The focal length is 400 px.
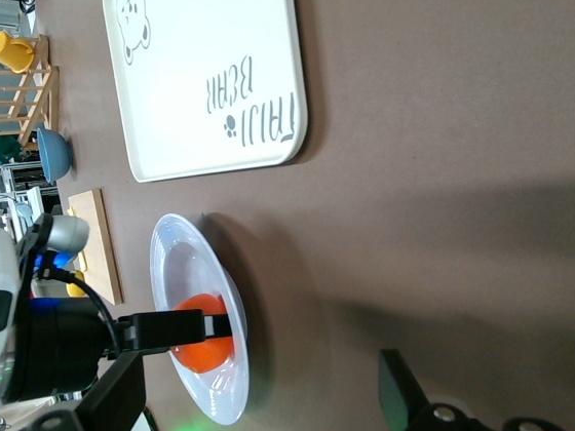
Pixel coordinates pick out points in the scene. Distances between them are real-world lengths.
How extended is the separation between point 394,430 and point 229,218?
0.900ft

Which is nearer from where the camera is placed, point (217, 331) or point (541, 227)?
point (541, 227)

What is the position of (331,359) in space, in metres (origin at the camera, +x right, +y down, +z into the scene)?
(0.032, 0.106, 0.293)

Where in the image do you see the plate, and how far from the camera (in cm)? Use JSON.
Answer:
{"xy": [226, 393], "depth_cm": 39.3}

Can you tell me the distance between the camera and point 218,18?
1.067 ft

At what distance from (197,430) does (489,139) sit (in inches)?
22.61

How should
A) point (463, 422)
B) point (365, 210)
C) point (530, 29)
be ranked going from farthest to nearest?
1. point (365, 210)
2. point (530, 29)
3. point (463, 422)

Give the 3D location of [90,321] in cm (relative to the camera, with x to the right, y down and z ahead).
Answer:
(-15.1, 8.1, 30.4)

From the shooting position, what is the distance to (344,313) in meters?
0.272

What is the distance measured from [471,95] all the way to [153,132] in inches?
15.67

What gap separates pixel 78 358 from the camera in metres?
0.292

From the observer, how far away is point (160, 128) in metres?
0.465

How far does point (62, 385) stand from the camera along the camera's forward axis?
287 millimetres

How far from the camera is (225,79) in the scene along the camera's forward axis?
334 mm

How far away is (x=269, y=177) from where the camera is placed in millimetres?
314

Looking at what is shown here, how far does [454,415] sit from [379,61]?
17.4 cm

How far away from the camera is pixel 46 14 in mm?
930

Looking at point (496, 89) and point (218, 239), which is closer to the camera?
point (496, 89)
